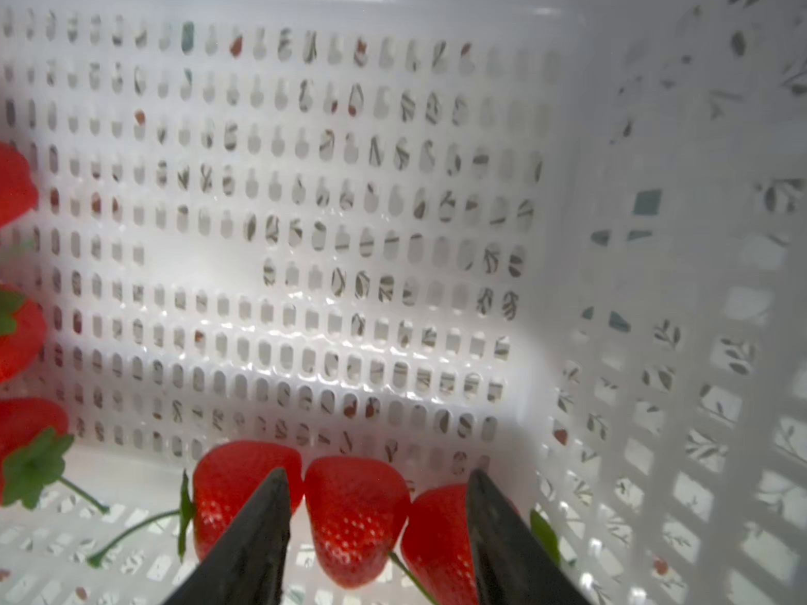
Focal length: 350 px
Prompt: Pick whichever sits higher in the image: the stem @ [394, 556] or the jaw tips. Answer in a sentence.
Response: In the image, the jaw tips appear higher than the stem @ [394, 556].

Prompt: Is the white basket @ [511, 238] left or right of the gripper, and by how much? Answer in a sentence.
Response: It comes to 4.8 cm to the right.

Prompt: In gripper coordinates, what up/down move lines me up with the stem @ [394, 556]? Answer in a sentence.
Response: Go 5.1 cm down.

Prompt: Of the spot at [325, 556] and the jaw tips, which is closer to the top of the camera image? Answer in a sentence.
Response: The jaw tips are closer to the top edge than the spot at [325, 556].

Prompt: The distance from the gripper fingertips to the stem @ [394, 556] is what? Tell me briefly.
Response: About 5.2 cm.

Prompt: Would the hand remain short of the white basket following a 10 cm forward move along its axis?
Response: no

